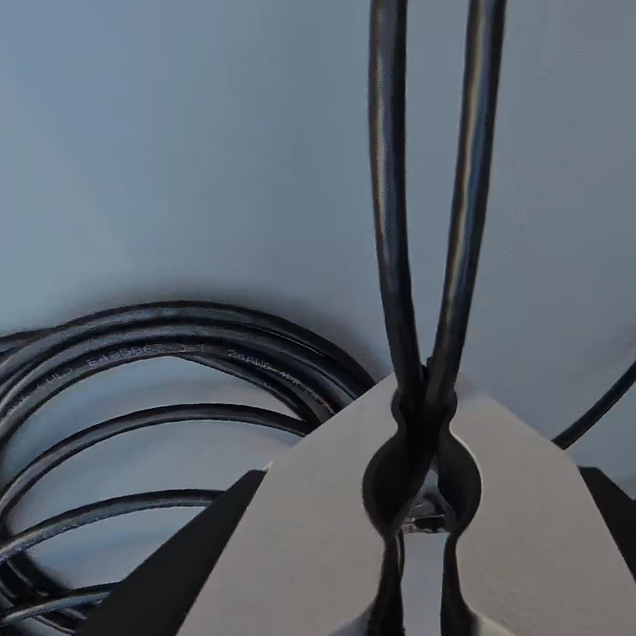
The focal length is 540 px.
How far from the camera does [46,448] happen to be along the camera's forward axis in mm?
203

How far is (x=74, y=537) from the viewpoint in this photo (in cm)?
21.4

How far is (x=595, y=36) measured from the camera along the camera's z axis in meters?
0.187

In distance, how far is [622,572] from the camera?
2.49 inches

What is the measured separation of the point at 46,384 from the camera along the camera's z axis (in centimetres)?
18.4

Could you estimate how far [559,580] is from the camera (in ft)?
0.211

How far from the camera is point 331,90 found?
0.183 metres

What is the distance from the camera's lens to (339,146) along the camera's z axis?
18.8 centimetres

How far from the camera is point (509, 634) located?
2.27 inches
